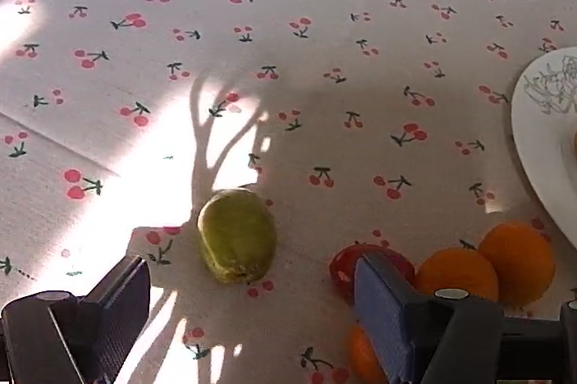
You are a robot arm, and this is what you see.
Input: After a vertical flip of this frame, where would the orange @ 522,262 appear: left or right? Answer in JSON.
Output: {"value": "right"}
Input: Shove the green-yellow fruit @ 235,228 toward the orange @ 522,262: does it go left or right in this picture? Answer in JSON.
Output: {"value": "right"}
